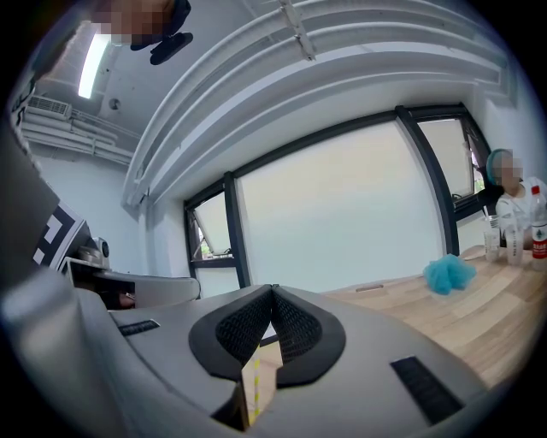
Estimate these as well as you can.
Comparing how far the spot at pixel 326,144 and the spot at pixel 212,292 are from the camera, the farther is the spot at pixel 212,292.
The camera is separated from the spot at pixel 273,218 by 106 centimetres.
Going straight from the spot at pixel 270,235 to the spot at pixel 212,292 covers 105 centimetres.
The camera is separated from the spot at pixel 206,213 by 152 centimetres.
